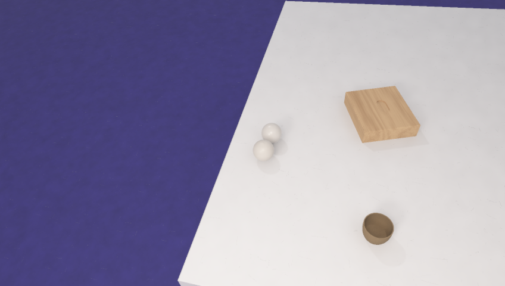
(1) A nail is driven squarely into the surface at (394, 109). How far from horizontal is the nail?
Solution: 90 degrees
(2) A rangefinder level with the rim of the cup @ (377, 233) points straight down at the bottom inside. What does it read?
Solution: 1.1 inches
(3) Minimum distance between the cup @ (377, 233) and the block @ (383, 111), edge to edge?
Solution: 7.3 inches
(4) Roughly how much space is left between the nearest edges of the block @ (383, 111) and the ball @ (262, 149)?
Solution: 7.2 inches
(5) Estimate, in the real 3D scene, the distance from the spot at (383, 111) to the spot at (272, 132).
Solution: 9.6 inches
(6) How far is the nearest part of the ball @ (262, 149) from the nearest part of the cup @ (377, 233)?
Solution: 8.2 inches
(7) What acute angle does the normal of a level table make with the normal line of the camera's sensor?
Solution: 43 degrees
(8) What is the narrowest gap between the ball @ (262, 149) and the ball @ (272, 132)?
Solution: 0.3 inches
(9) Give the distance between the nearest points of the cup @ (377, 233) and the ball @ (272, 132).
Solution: 9.2 inches
